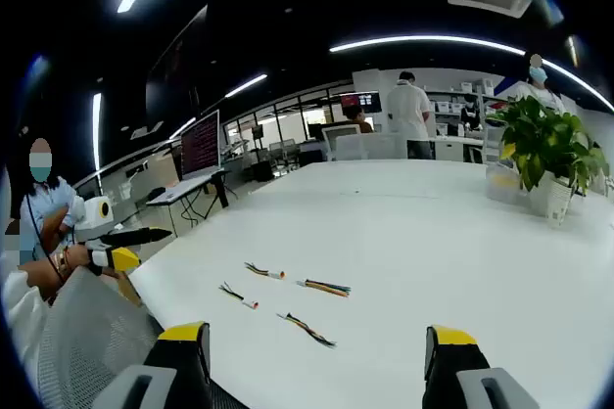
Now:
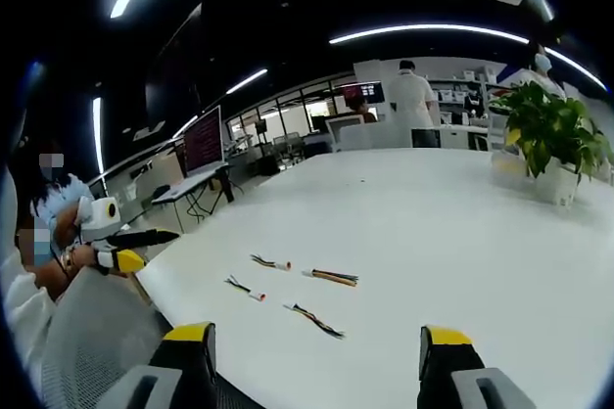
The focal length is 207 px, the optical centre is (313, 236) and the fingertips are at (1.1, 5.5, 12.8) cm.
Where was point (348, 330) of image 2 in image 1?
[339, 340]
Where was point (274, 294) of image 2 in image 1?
[267, 302]
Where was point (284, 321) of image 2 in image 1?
[276, 330]
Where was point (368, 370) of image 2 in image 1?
[360, 379]
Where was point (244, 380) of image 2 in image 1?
[237, 386]
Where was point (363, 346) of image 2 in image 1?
[356, 356]
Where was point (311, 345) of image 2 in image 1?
[304, 354]
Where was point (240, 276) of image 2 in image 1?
[233, 283]
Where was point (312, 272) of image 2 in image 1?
[305, 281]
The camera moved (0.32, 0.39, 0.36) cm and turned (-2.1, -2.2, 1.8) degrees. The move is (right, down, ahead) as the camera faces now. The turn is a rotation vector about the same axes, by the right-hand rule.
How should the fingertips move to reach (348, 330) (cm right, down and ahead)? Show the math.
Same point in image 1: (339, 340)
Lens distortion: small
With the camera's turn undone = (339, 340) rotated by (2.1, 2.2, -1.8) degrees = (350, 330)
Parallax in x = 350 − 348 = 2 px, too small to triangulate
Depth by eye ≈ 20.5 cm
Right of the camera ≈ 3.7 cm
Down from the camera ≈ 10.2 cm
Offset = (right, down, depth) − fingertips = (3.7, 10.2, 20.5) − (1.1, 5.5, 12.8) = (2.6, 4.7, 7.7) cm
Would closing now pinch that exact spot? no
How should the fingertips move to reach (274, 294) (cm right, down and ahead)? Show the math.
Same point in image 1: (267, 302)
Lens distortion: small
With the camera's turn undone = (267, 302) rotated by (2.1, 2.2, -1.8) degrees = (278, 295)
Parallax in x = 278 − 274 = 4 px, too small to triangulate
Depth by eye ≈ 28.0 cm
Right of the camera ≈ -5.4 cm
Down from the camera ≈ 8.2 cm
Offset = (right, down, depth) − fingertips = (-5.4, 8.2, 28.0) − (1.1, 5.5, 12.8) = (-6.5, 2.7, 15.2) cm
Would closing now pinch that exact spot? no
